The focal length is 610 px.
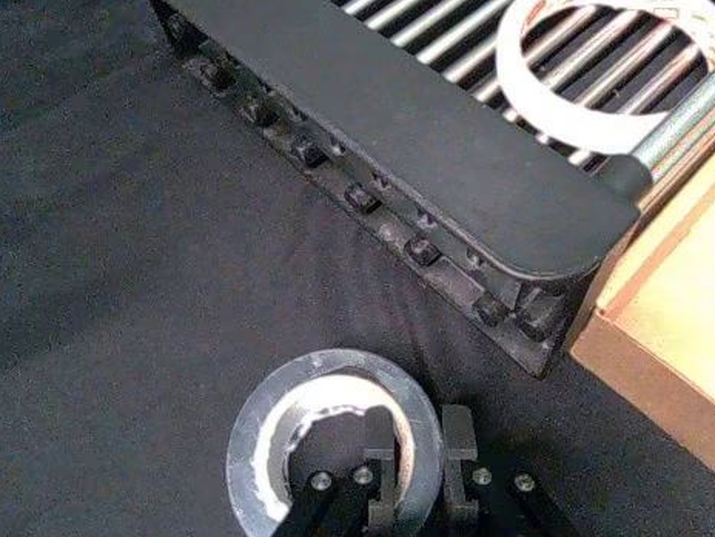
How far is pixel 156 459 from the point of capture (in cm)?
20.0

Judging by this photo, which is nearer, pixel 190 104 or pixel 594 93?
pixel 594 93

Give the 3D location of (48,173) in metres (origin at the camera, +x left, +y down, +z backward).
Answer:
(0.132, -0.041, -0.266)

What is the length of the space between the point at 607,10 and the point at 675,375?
178mm

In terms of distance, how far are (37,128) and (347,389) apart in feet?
0.65

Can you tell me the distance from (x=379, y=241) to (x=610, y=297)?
0.09 meters

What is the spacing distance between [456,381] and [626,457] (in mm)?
56

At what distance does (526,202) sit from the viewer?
0.408 feet

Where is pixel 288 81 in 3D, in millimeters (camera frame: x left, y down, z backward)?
(17, -47, -151)

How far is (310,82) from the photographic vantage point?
14.9 cm

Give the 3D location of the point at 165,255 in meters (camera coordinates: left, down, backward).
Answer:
(0.073, -0.005, -0.238)

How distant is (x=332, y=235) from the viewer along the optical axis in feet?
0.76

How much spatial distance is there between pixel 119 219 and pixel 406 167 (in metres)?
0.16

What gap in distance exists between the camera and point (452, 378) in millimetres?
200

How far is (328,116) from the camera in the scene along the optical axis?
0.469 feet

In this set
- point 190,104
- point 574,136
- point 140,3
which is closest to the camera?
point 574,136

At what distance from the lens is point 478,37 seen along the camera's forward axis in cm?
26.2

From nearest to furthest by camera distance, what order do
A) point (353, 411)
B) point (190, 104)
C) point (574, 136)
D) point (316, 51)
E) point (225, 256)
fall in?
point (316, 51), point (353, 411), point (574, 136), point (225, 256), point (190, 104)

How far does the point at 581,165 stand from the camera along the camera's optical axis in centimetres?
21.6

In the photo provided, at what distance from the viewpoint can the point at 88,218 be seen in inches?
9.90

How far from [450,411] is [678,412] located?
0.210 ft

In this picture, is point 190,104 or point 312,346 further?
point 190,104

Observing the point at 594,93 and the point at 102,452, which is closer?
the point at 102,452
